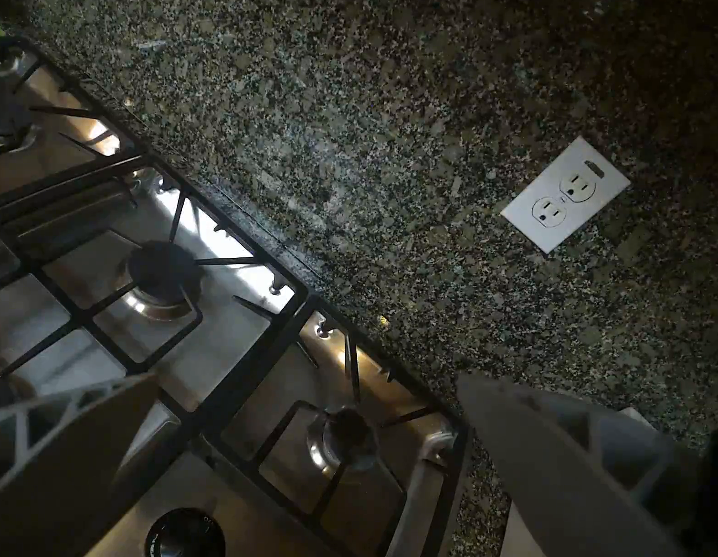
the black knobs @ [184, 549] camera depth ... 33.6cm
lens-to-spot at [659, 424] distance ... 54.2cm
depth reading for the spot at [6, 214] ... 39.7cm
